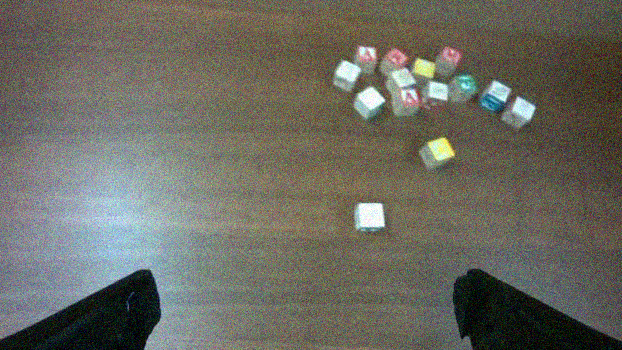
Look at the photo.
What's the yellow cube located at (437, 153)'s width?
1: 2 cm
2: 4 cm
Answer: 2
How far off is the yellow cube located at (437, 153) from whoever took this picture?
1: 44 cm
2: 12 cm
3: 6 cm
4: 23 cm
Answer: 1
